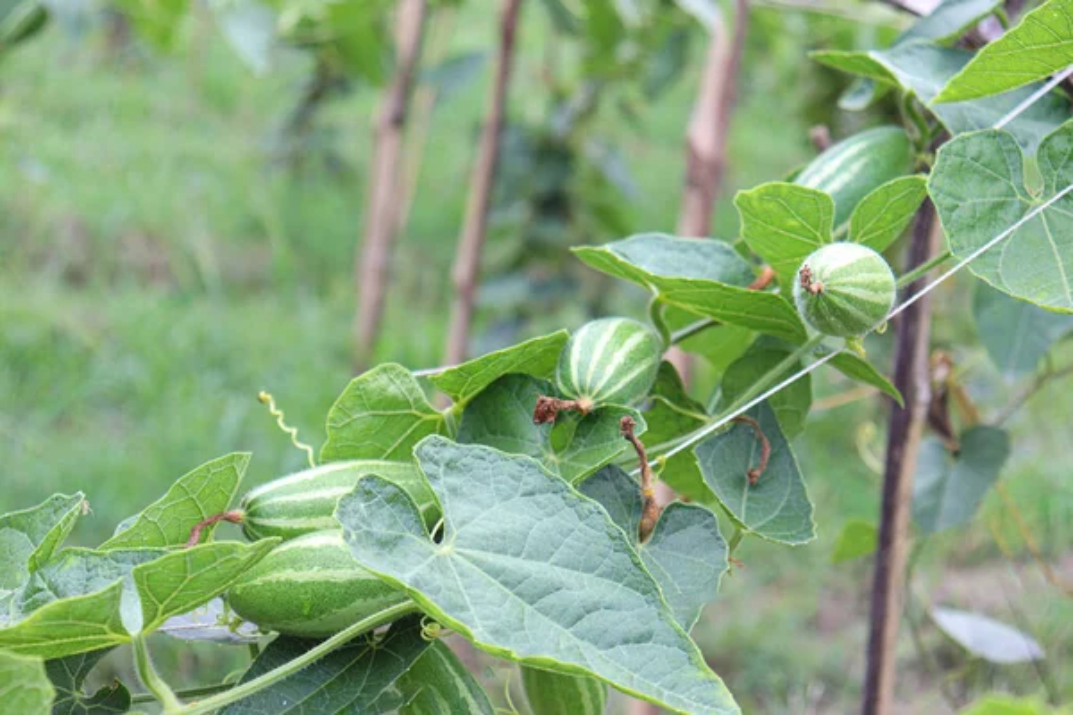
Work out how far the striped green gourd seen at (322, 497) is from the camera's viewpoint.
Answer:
66.4 cm
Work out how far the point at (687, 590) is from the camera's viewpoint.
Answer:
67.0 cm
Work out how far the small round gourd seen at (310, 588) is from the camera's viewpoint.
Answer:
63.1 cm
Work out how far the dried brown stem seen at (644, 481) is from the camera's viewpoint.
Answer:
68.2 cm
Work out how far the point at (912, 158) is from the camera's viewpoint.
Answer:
82.6 cm
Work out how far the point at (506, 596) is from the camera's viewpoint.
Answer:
59.9 cm
